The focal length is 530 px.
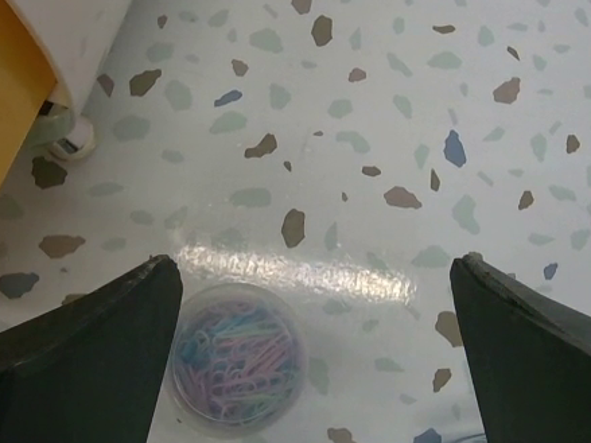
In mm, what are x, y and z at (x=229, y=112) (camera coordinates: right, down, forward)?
(-36, -59, 288)

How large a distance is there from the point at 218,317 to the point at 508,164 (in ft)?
0.59

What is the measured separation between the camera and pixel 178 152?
28.1 centimetres

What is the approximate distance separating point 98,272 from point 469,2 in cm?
26.6

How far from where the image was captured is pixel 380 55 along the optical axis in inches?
12.00

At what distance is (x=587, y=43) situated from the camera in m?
0.32

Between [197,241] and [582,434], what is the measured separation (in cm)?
21.4

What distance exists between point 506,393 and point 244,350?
0.455ft

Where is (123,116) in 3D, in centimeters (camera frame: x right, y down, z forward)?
(-9.1, -5.6, 28.2)

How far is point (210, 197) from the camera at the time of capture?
0.908 feet

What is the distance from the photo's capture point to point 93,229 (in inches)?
10.54

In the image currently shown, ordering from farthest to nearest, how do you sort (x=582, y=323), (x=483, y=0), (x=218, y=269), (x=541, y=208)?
(x=483, y=0) → (x=541, y=208) → (x=218, y=269) → (x=582, y=323)

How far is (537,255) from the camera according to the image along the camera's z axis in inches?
11.24

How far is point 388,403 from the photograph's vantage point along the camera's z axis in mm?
261

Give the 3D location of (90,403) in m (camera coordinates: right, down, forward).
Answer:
(-0.037, 0.033, 0.098)

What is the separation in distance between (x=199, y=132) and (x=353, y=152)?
0.08m

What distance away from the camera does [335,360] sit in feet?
0.86

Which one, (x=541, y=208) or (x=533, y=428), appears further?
(x=541, y=208)

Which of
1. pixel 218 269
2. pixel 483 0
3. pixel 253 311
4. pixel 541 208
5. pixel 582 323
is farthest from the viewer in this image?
pixel 483 0

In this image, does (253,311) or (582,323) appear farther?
(253,311)

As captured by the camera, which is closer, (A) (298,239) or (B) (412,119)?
(A) (298,239)

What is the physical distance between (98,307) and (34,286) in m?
0.17

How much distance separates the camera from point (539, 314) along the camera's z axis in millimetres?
100
